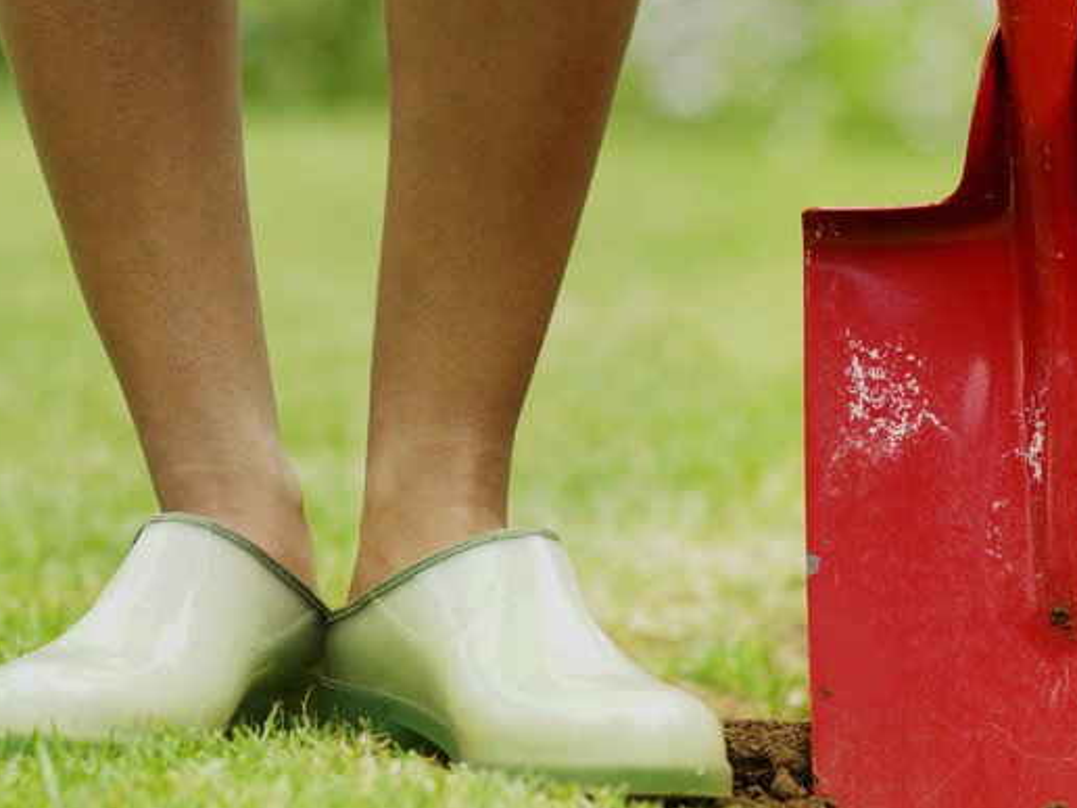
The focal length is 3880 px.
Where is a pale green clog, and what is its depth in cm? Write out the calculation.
Position in the image: (516, 677)
Edge pixels: (337, 608), (725, 758)
Apparent size = √((725 − 337)² + (758 − 608)²) = 416 px
Real size ≈ 16.1 cm
Depth = focal length × real size ÷ apparent size = 3880 × 16.1 ÷ 416 = 150.2 cm
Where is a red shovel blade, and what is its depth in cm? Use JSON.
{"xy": [1055, 520], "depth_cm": 152.0}
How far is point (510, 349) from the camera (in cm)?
154.4
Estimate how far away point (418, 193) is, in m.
1.532
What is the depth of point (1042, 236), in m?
1.551
